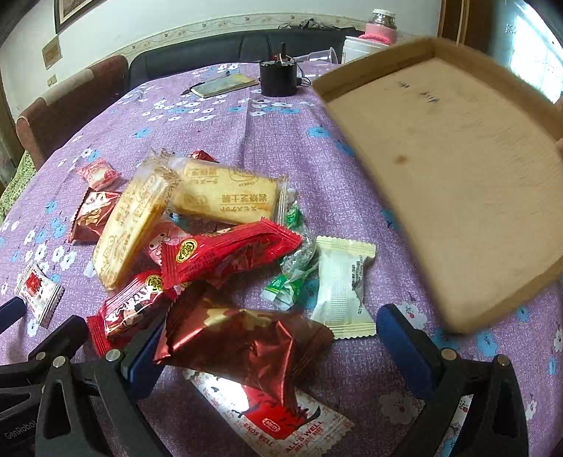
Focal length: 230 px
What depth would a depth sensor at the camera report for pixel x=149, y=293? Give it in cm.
about 9.9 cm
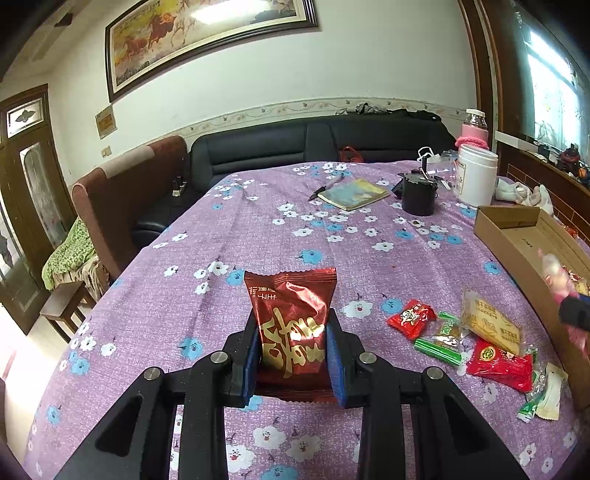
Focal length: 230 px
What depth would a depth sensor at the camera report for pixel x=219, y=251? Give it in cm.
about 28.6 cm
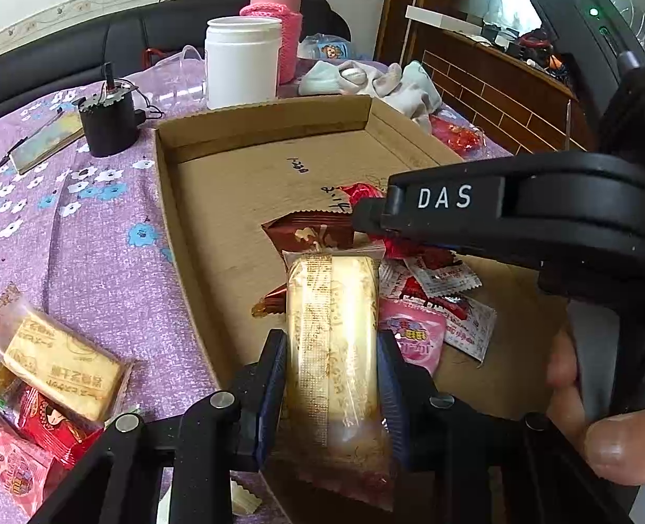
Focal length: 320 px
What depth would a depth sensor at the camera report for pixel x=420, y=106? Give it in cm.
about 31.2 cm
